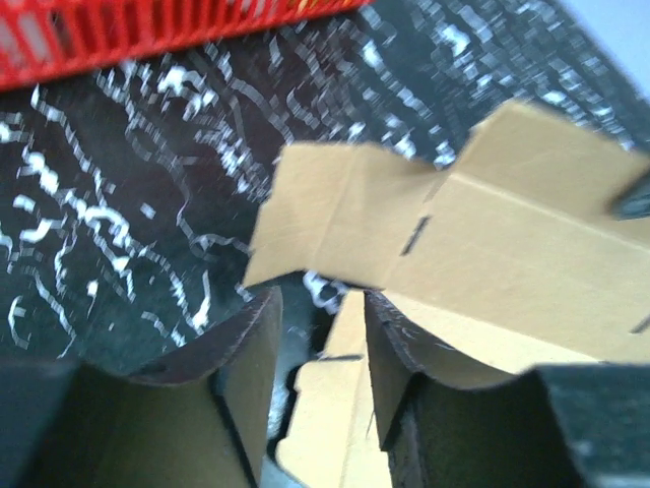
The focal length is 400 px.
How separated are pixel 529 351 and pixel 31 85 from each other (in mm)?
408

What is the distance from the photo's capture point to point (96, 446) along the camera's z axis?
0.125 feet

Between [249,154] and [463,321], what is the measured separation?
0.679 feet

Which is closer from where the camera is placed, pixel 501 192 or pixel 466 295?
pixel 501 192

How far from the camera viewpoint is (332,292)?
28.2cm

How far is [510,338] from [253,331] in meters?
0.266

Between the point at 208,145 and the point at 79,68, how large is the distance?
98 millimetres

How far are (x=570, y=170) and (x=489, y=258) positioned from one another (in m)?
0.075

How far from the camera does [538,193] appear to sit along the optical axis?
214mm

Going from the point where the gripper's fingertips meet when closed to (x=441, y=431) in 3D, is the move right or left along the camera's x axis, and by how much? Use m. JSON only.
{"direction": "right", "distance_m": 0.017}

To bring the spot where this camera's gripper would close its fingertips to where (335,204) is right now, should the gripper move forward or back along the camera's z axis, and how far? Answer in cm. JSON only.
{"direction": "forward", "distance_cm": 7.6}

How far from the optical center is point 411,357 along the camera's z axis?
0.271ft

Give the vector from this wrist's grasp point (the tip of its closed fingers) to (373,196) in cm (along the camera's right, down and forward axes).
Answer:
(2.8, -4.8, 7.4)

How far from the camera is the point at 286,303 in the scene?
267 millimetres

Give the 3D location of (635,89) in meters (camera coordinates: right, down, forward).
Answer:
(0.425, -0.217, 0.539)

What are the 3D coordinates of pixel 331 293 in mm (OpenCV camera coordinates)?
(4, 32, 281)

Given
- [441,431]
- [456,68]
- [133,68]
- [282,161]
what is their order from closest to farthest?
[441,431], [282,161], [133,68], [456,68]

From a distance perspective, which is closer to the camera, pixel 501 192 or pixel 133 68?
pixel 501 192

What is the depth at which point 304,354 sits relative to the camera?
258 mm

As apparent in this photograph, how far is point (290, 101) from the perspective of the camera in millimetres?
334

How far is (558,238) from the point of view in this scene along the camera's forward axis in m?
0.236

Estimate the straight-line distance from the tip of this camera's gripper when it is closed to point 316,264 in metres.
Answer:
0.117

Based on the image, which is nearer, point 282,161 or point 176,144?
point 282,161

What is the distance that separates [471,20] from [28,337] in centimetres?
53.3

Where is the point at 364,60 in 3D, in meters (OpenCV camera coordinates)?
(0.037, -0.182, 0.383)

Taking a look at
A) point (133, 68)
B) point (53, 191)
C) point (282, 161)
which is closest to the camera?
point (282, 161)

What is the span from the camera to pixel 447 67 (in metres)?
0.422
